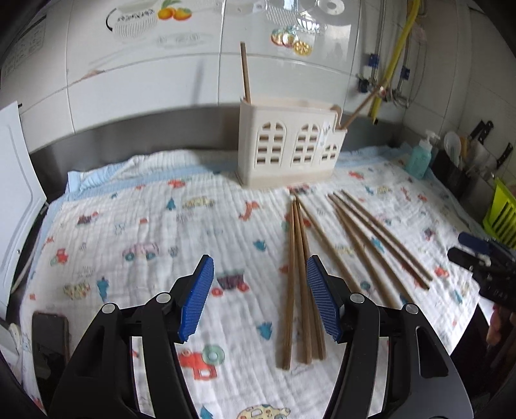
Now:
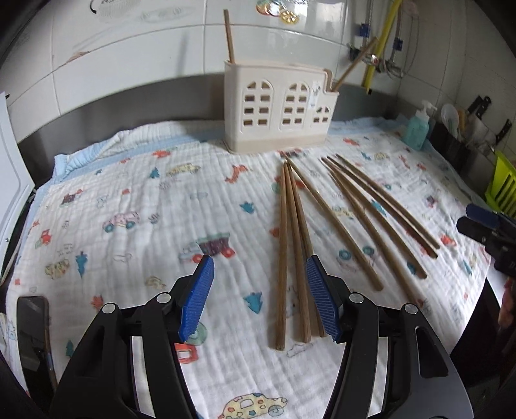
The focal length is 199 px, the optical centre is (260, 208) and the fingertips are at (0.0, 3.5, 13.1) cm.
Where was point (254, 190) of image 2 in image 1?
[266, 228]
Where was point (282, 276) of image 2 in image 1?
[290, 308]
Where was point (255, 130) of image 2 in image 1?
[267, 167]
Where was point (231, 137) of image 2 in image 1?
[244, 172]
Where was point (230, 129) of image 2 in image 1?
[244, 165]
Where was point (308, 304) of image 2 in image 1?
[310, 332]
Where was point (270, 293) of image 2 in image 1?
[279, 323]
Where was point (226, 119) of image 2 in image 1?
[240, 153]
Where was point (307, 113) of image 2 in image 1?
[316, 151]
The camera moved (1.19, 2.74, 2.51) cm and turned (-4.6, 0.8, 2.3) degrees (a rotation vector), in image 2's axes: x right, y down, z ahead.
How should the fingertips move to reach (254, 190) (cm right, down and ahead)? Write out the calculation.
Same point in image 1: (266, 228)
Lens distortion: small
Corrected for the turn = (266, 228) rotated by (4.6, -0.8, -2.3) degrees = (264, 212)
Shift in y = 212 − 190 = 22 px
Pixels from centre = 212 − 208 = 4 px
Depth = (focal length × move down − pixels from centre × move ahead) ÷ shift = (199 × 2.74 − 4 × 2.51) ÷ 22 = (545.26 − 10.04) ÷ 22 = 535.22 ÷ 22 = 24.3 cm
Right of the camera = (x − centre x) × depth ÷ focal length = (254 − 260) × 24.3 ÷ 199 = -0.7 cm
Down from the camera = (y − centre y) × depth ÷ focal length = (190 − 208) × 24.3 ÷ 199 = -2.2 cm
Offset = (right, down, depth) − fingertips = (-0.7, -2.2, 24.3) − (0.0, 3.5, 13.1) = (-0.7, -5.7, 11.2) cm
Is that point where the fingertips would close? no
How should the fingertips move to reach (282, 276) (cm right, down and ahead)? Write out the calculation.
Same point in image 1: (290, 308)
Lens distortion: too large to triangulate
Depth ≈ 16.6 cm
Right of the camera ≈ 2.0 cm
Down from the camera ≈ 6.0 cm
Offset = (right, down, depth) − fingertips = (2.0, 6.0, 16.6) − (0.0, 3.5, 13.1) = (2.0, 2.5, 3.5) cm
Is that point where the fingertips would close? no
